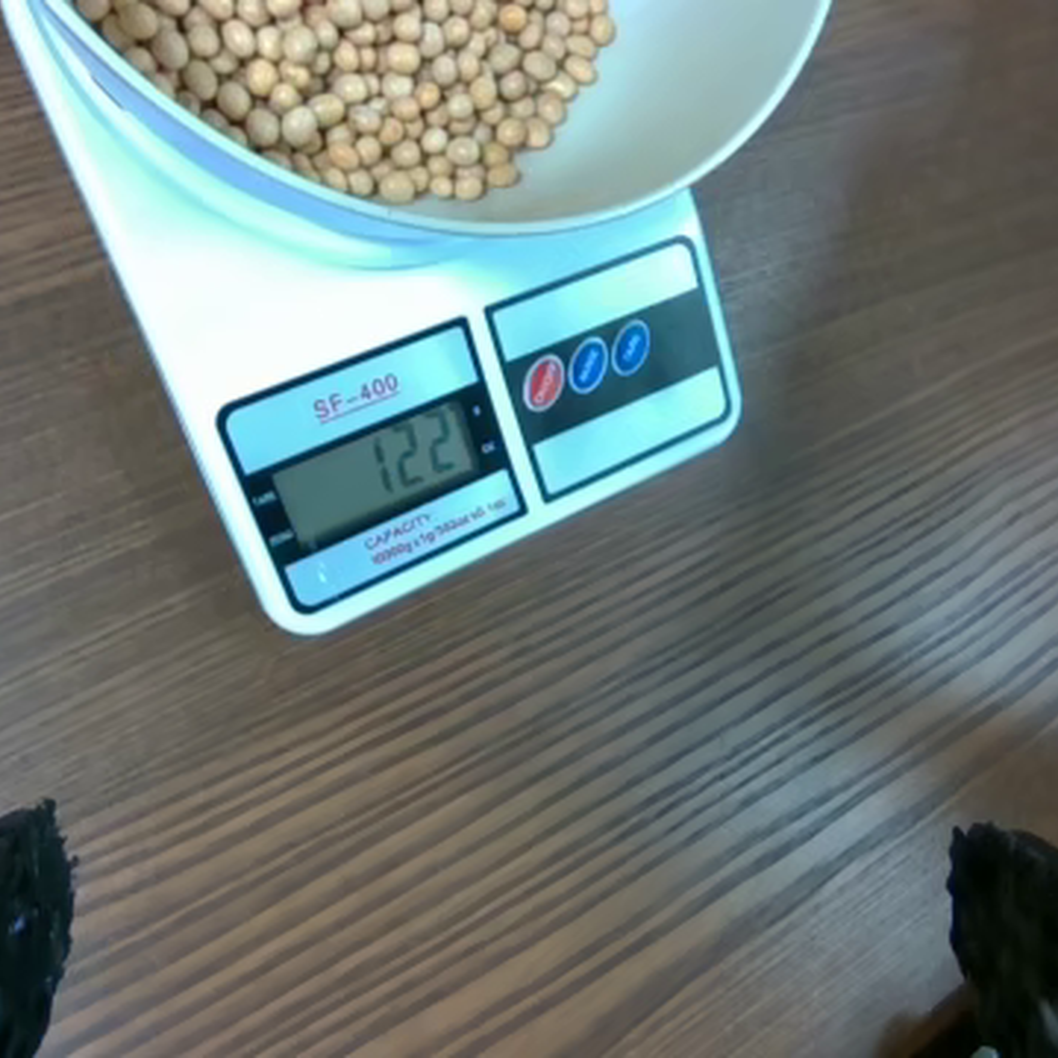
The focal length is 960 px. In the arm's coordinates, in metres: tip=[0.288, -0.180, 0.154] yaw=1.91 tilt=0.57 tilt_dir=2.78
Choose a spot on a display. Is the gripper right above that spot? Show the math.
Display: pixel (360, 483)
Spot straight below the gripper: (283, 639)
Error right in the image ≈ 0.017 m
Error up in the image ≈ 0.041 m
Image right, in the arm's axes = (cos(yaw), sin(yaw)) = (cos(1.91), sin(1.91)) = (-0.333, 0.943)
Image up, in the arm's axes = (-sin(yaw), cos(yaw)) = (-0.943, -0.333)
Move = error right × image right + error up × image up = 0.017 × (-0.333, 0.943) + 0.041 × (-0.943, -0.333) = (-0.044, 0.002) m
Goal = tip + move = (0.288, -0.180) + (-0.044, 0.002) = (0.244, -0.178) m
Length of the move = √((-0.044)² + 0.002²) = 0.044 m
Lined up (within 0.02 m)? 0.044 ≥ 0.02, so no
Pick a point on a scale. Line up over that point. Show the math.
Scale: pixel (436, 386)
Spot straight below the gripper: (283, 639)
Error right in the image ≈ 0.035 m
Error up in the image ≈ 0.066 m
Image right, in the arm's axes = (cos(yaw), sin(yaw)) = (cos(1.91), sin(1.91)) = (-0.333, 0.943)
Image up, in the arm's axes = (-sin(yaw), cos(yaw)) = (-0.943, -0.333)
Move = error right × image right + error up × image up = 0.035 × (-0.333, 0.943) + 0.066 × (-0.943, -0.333) = (-0.074, 0.011) m
Goal = tip + move = (0.288, -0.180) + (-0.074, 0.011) = (0.214, -0.169) m
Length of the move = √((-0.074)² + 0.011²) = 0.075 m
Lined up already (within 0.02 m)? 0.075 ≥ 0.02, so no
